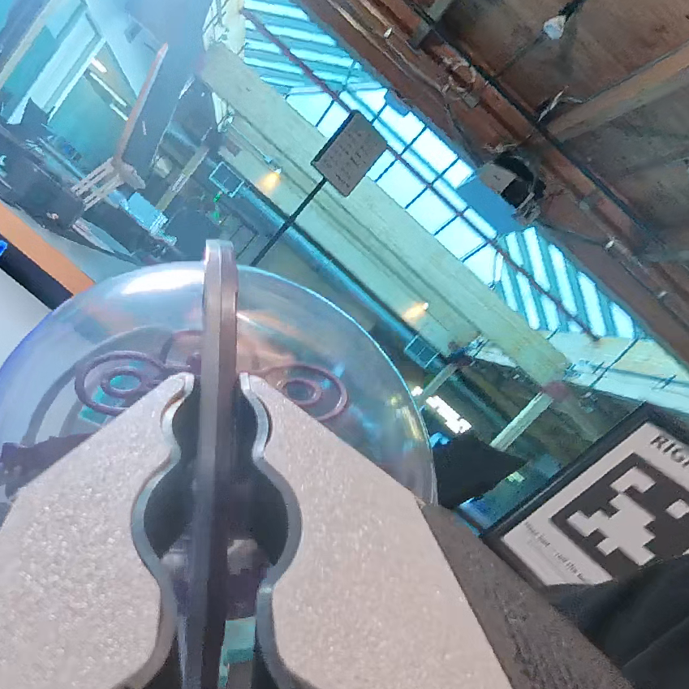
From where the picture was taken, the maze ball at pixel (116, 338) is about 0.154 m away.
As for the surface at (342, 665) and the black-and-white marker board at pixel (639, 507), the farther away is the black-and-white marker board at pixel (639, 507).
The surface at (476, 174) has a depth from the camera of 5.166 m.
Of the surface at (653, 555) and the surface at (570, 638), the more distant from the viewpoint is the surface at (653, 555).
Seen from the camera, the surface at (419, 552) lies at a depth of 0.088 m.
